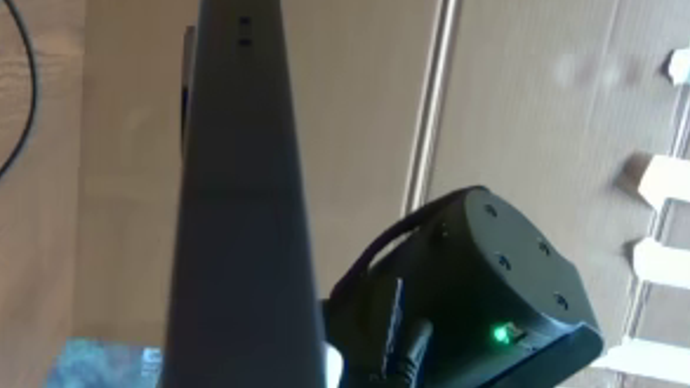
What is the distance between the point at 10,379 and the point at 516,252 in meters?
0.63

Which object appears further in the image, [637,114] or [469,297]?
[637,114]

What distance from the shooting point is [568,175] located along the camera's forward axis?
3.377 feet

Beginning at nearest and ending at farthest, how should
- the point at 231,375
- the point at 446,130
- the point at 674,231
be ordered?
the point at 231,375 < the point at 446,130 < the point at 674,231

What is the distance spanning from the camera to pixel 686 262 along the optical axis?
108.0 cm

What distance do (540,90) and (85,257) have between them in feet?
2.04

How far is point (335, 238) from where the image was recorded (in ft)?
3.37

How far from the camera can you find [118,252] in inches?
39.53

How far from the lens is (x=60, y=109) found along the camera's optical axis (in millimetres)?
823

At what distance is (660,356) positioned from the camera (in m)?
1.12

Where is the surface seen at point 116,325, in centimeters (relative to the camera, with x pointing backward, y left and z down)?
(-103.6, 31.9, 18.5)

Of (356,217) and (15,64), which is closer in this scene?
(15,64)

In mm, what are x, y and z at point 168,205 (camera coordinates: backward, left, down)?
(-991, 234, 16)

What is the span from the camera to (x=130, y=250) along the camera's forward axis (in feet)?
3.29

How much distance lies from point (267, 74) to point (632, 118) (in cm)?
97.6

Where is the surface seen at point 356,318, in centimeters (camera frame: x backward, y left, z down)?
(-28.2, -0.3, 4.5)

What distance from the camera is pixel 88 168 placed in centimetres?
96.5

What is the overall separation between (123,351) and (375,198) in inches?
16.17

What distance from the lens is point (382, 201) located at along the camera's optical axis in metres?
1.02

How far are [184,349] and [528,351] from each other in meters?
0.22

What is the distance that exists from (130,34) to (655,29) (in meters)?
0.63

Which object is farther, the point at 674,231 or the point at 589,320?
the point at 674,231

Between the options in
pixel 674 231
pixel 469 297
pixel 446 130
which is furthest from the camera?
pixel 674 231
